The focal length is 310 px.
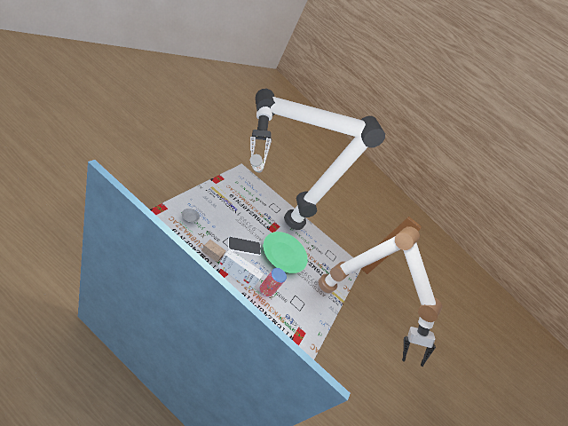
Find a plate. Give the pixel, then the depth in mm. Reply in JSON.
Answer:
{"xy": [285, 252], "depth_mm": 1462}

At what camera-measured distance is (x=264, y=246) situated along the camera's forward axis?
1399mm

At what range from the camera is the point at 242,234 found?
1.42 m

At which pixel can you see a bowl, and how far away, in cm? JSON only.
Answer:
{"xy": [190, 215], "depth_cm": 134.9}

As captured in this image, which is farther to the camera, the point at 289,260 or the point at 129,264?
the point at 289,260

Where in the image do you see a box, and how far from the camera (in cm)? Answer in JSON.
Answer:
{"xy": [240, 269], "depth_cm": 119.9}

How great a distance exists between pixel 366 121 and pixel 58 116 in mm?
2197

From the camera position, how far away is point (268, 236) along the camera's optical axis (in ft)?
4.77

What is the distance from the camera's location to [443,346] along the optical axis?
8.054 feet

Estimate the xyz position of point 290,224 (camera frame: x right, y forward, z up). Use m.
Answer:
(0.034, 1.591, -0.062)

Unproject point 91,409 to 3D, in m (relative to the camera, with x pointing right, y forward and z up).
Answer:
(-0.784, 1.257, -0.802)

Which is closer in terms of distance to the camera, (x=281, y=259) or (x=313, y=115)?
(x=313, y=115)

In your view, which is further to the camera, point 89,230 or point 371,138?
point 371,138

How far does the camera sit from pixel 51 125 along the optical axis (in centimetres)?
212.9

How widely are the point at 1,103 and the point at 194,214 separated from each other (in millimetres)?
1807

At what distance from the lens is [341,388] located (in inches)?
29.25

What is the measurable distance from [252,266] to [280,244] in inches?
11.81

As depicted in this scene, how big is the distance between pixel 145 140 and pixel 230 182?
4.080 ft

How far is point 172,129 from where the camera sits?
2.71 metres

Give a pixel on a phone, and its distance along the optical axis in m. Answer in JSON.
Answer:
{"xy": [244, 246], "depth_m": 1.367}

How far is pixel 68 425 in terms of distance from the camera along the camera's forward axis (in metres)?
1.20
